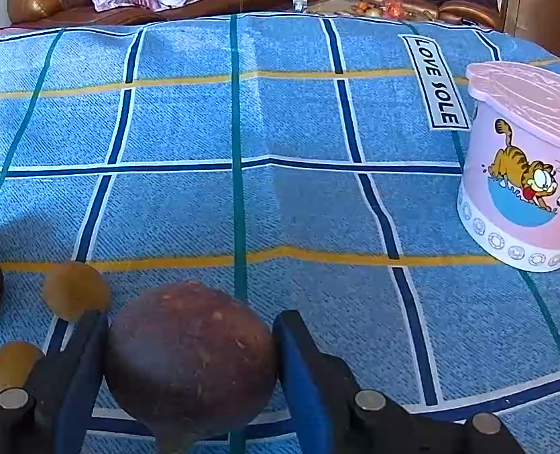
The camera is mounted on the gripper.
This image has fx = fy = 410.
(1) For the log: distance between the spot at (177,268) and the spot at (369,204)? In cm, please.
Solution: 11.1 cm or so.
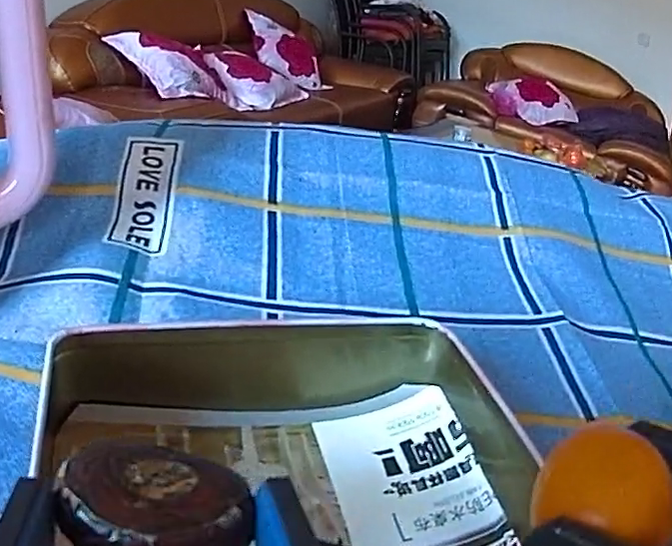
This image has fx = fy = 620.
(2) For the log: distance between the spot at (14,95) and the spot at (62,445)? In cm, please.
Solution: 15.9 cm or so.
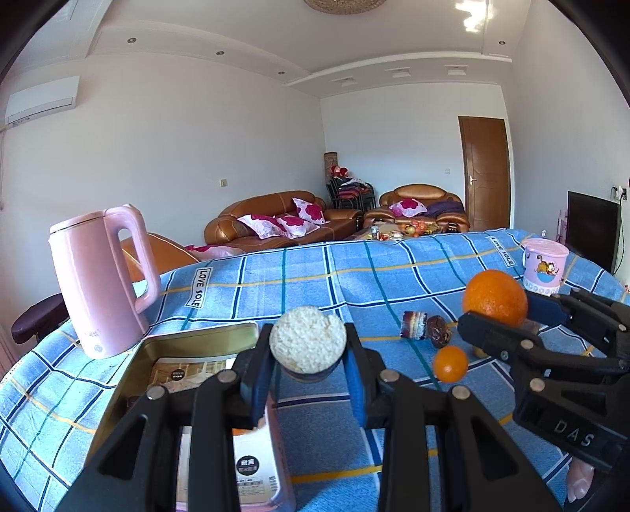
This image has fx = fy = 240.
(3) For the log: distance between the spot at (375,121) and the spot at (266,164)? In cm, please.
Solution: 222.6 cm or so.
